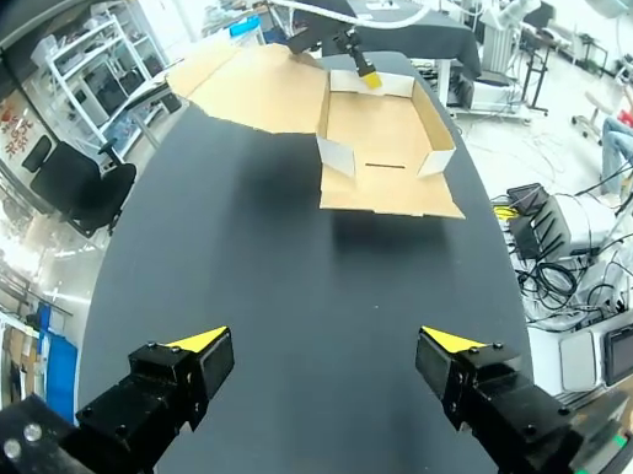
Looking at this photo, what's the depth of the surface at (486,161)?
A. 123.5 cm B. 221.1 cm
A.
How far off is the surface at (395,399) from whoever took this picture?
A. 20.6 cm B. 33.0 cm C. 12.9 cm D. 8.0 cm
A.
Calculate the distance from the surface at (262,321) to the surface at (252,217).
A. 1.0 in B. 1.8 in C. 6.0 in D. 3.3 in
C.
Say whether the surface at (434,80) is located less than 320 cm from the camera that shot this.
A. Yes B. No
A.
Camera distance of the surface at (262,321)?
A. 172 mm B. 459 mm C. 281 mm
C.
